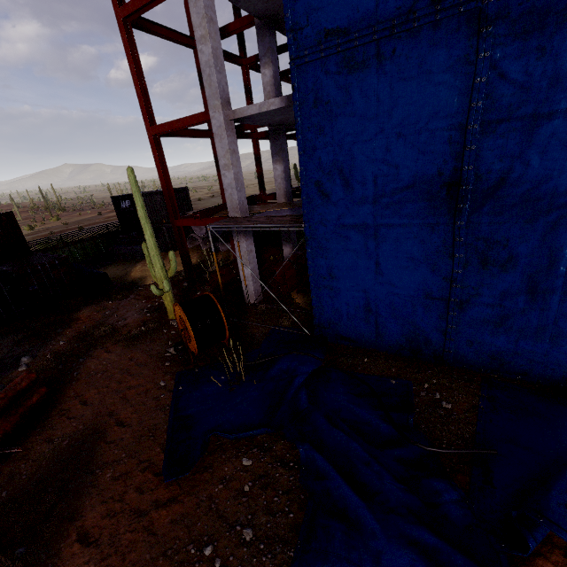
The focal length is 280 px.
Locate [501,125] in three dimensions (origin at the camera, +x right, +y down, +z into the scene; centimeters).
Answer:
(425, -308, 552)

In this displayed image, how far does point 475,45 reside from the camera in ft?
17.3

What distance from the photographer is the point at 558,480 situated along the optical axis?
474cm

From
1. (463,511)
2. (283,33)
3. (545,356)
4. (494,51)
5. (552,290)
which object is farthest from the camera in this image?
(283,33)

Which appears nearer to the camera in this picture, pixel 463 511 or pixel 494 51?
pixel 463 511

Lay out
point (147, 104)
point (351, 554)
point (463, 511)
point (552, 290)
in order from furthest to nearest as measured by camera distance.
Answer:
point (147, 104), point (552, 290), point (463, 511), point (351, 554)

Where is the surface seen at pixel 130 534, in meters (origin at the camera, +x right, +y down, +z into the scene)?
(-2.71, 4.46, 5.04)

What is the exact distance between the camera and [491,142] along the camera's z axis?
18.7ft

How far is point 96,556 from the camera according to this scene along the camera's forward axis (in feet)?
15.7

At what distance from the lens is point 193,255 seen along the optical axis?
21.1 meters

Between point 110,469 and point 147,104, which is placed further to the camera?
point 147,104

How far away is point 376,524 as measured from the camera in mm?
4562

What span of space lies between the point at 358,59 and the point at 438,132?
2374mm

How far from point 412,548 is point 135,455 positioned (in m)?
5.79

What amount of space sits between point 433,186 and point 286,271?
7444 millimetres

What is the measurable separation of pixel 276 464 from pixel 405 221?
6.27m

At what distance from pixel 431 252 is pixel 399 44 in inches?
177

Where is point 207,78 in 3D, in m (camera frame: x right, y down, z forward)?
(-2.67, -7.23, 9.99)

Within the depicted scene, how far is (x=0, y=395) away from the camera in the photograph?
749 cm

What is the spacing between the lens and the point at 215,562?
4.51 meters

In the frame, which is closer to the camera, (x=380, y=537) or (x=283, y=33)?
(x=380, y=537)

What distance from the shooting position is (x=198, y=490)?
18.4 feet

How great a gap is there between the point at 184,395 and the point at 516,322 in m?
8.75
